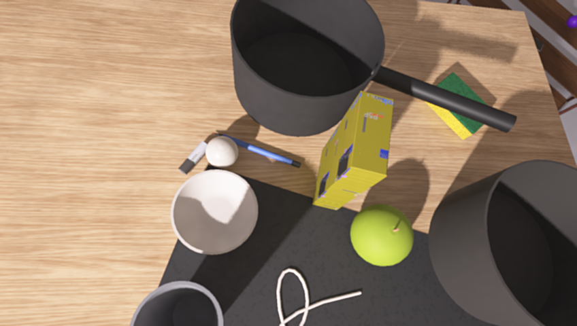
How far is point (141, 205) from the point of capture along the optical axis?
411mm

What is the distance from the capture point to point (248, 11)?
442 millimetres

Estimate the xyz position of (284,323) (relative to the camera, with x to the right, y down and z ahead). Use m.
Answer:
(-0.005, 0.196, 0.385)

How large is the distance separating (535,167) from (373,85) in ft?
0.826

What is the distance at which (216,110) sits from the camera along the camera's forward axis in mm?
471

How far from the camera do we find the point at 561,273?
17.48 inches

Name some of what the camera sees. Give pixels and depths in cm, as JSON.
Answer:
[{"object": "pen", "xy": [262, 151], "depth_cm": 45.1}, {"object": "ball", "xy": [222, 151], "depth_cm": 40.6}, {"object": "bowl", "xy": [213, 212], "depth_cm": 41.6}, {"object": "box", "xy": [355, 152], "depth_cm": 29.5}]

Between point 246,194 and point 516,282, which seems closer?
point 246,194

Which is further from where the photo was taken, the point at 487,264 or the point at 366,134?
the point at 487,264

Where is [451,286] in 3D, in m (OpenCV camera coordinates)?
(0.212, 0.161, 0.411)

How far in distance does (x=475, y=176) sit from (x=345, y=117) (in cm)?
27.6

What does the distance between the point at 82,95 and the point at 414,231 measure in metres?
0.511

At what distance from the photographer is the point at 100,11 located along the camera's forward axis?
1.638 ft

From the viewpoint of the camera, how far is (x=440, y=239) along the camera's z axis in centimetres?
42.0

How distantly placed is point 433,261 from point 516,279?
124 millimetres

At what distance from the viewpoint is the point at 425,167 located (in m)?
0.490

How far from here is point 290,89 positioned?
1.630 ft

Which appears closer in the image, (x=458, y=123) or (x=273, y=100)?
(x=273, y=100)
